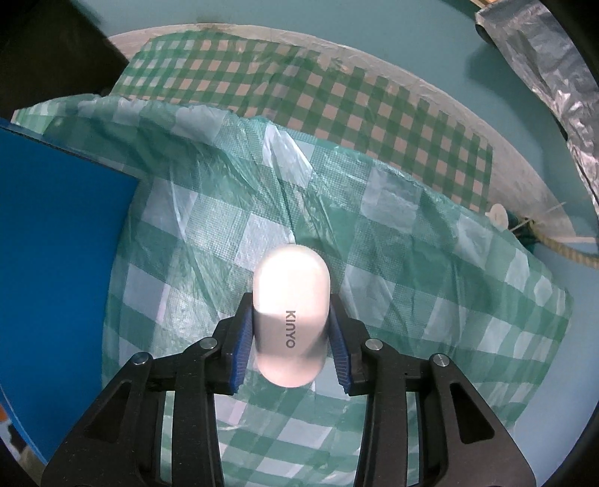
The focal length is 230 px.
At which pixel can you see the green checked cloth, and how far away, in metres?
(374, 262), 0.126 metres

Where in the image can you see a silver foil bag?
(554, 75)

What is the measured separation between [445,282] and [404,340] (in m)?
0.046

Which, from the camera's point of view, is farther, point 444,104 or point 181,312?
point 444,104

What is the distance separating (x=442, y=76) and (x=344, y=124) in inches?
11.29

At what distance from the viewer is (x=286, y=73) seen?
1.420 feet

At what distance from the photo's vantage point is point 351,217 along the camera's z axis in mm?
125

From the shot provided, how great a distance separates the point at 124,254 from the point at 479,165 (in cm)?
72.1

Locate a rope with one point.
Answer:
(562, 251)

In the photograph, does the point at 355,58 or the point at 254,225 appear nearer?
the point at 254,225

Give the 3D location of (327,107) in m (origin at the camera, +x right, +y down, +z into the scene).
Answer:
(0.084, -0.303, 0.453)

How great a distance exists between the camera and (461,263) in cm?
12.2

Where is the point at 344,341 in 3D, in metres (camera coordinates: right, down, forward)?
(0.021, 0.038, 0.082)

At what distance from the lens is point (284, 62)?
432mm

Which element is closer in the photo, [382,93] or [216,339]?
[216,339]

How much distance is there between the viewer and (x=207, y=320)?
0.128 m

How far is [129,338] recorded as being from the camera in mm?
129

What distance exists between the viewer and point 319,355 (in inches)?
4.13

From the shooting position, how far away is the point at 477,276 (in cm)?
12.1

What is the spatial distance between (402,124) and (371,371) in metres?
0.560
